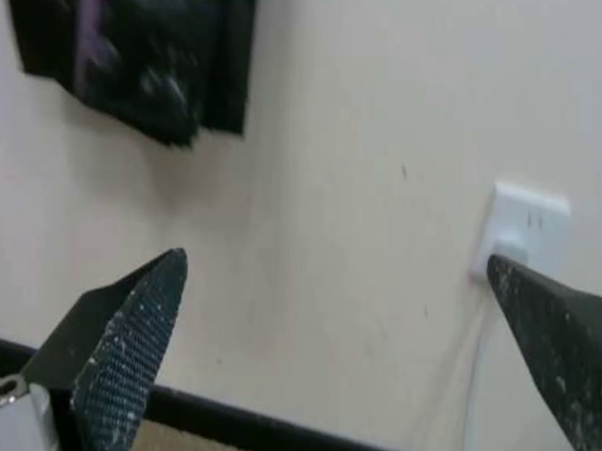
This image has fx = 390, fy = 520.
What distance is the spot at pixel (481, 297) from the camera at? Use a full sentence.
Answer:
Along the camera's viewing axis, the spot at pixel (481, 297) is 47.7 centimetres out.
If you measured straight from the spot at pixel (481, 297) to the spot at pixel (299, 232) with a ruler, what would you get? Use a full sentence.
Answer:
The spot at pixel (481, 297) and the spot at pixel (299, 232) sit about 23.4 centimetres from each other.
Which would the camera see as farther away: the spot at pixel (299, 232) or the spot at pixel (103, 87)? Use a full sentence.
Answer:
Between the spot at pixel (299, 232) and the spot at pixel (103, 87), the one lying at greater depth is the spot at pixel (299, 232).
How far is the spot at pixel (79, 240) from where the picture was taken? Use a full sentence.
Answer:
The spot at pixel (79, 240) appears at a camera distance of 55.0 centimetres.
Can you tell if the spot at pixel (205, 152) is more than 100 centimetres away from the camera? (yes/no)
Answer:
No.
